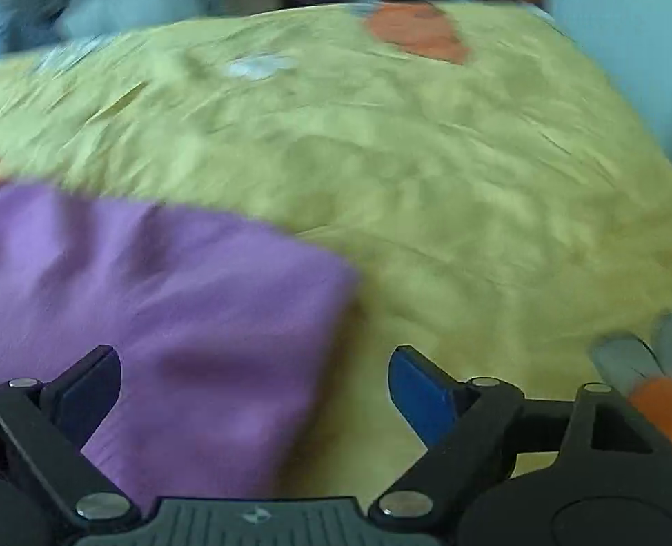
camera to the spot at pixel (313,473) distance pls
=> I'd say 0.162 meters.
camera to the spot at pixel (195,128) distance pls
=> I'd say 0.338 meters.
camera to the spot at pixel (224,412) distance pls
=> I'd say 0.158 meters.
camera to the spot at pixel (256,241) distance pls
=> I'd say 0.227 meters.
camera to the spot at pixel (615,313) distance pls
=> I'd say 0.196 meters.
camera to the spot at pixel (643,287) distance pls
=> I'd say 0.204 meters.
